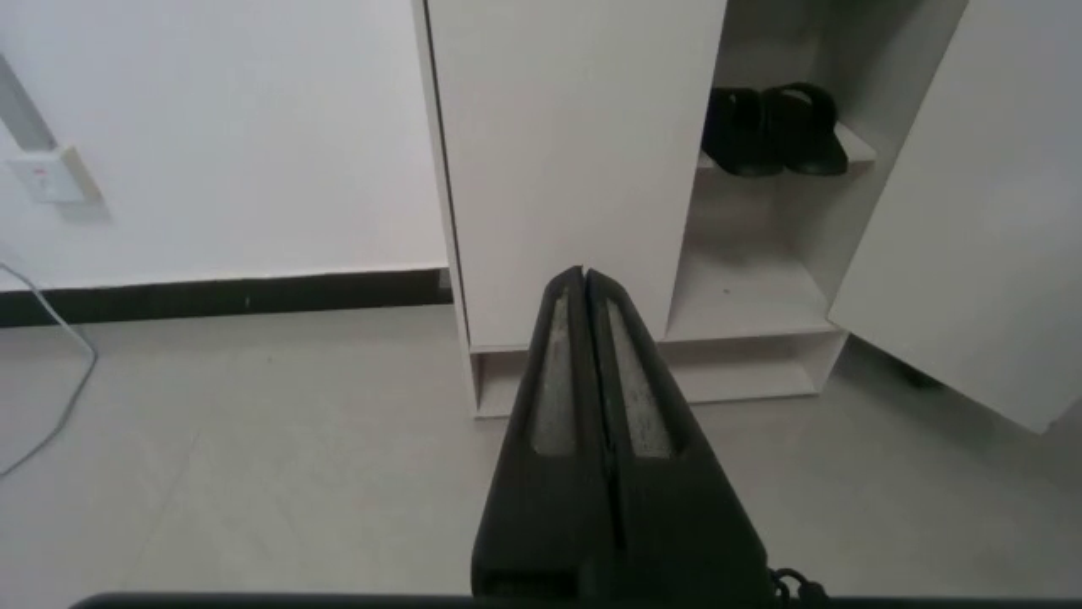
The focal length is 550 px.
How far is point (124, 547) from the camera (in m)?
0.757
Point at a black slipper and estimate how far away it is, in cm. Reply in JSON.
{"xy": [802, 110], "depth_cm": 75.3}
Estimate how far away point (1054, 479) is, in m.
0.817
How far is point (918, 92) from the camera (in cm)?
64.0
